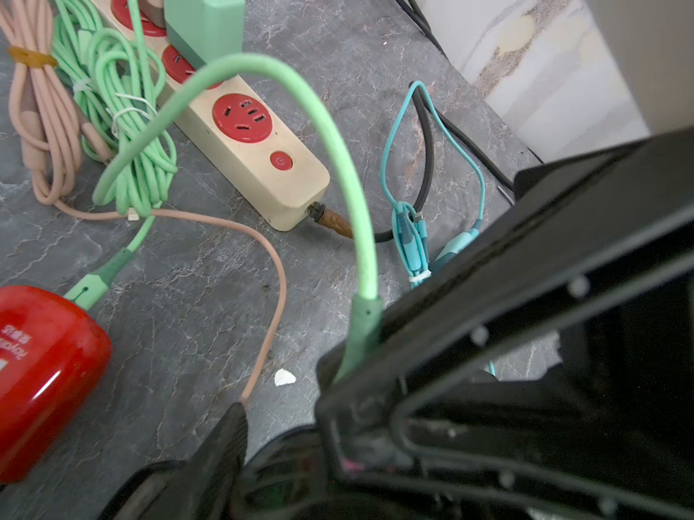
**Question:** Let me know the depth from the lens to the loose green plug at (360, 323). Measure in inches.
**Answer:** 2.3

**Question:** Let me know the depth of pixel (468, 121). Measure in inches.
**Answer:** 14.1

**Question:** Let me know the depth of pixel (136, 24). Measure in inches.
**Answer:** 5.9

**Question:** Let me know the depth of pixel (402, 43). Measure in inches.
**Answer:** 14.2

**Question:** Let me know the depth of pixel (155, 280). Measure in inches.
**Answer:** 6.1

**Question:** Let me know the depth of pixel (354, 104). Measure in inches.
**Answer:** 11.0

